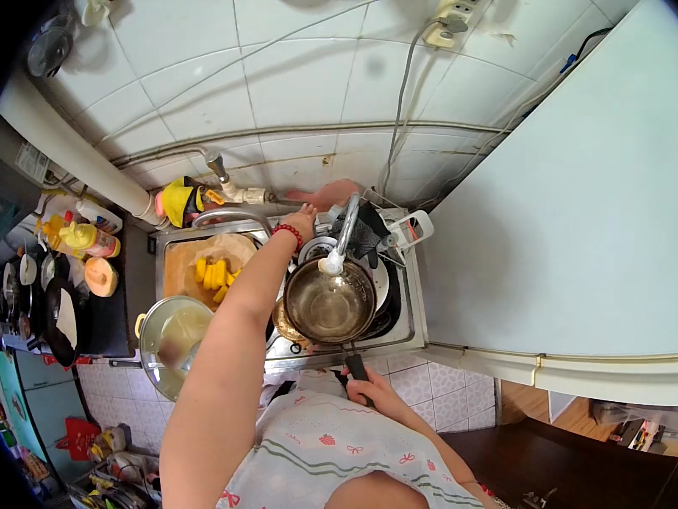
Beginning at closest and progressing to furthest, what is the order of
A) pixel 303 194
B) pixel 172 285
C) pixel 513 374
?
pixel 513 374, pixel 172 285, pixel 303 194

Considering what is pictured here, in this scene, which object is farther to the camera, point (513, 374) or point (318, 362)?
point (318, 362)

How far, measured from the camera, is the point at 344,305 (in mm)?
553

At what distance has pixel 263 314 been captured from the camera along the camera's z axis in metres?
0.359

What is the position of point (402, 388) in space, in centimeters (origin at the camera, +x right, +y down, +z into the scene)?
(36.8, 79.5, 137.6)

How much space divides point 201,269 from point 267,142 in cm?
36.9

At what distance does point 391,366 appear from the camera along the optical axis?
138.1 cm

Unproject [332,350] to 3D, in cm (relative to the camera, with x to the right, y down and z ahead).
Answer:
(-1.9, 24.6, 64.2)

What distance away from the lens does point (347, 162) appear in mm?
782

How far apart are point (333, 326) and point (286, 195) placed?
1.833 feet

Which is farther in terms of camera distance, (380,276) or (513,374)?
(380,276)

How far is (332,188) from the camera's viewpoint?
86.2cm

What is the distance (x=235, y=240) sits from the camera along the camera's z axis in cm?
63.9

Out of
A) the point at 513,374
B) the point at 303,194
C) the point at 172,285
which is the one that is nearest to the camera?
the point at 513,374

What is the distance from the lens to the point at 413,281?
70.2 centimetres

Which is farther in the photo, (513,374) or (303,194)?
(303,194)

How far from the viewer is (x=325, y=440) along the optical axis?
239 millimetres

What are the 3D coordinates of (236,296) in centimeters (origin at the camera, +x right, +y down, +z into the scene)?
(-13.7, 5.4, 32.6)

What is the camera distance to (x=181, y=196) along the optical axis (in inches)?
22.99

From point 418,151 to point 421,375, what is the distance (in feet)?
4.135

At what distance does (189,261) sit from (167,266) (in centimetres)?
8.2

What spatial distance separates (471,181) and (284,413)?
73.1 cm

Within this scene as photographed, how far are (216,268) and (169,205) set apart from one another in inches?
9.16
